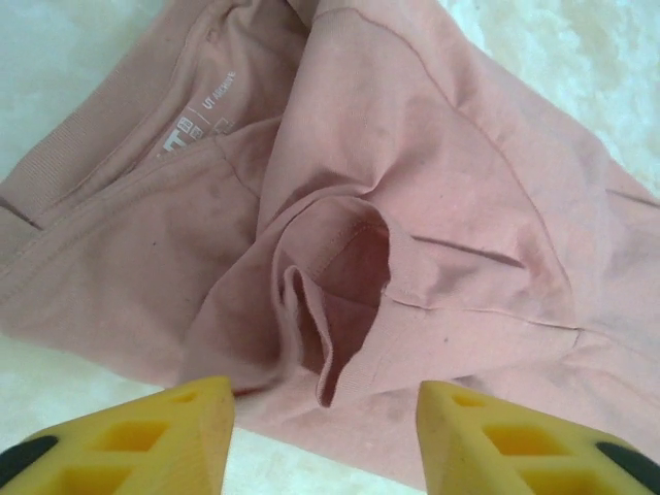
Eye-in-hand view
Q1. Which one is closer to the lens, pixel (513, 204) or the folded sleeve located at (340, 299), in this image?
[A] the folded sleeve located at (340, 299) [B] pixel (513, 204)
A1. A

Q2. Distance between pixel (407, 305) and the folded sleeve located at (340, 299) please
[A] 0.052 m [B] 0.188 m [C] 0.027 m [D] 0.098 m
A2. C

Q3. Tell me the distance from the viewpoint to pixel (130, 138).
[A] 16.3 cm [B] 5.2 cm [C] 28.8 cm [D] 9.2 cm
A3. A

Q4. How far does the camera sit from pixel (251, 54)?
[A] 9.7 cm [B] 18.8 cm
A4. B

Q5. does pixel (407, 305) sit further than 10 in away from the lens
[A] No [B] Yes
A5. A

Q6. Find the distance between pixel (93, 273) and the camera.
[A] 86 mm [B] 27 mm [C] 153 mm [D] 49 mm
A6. C

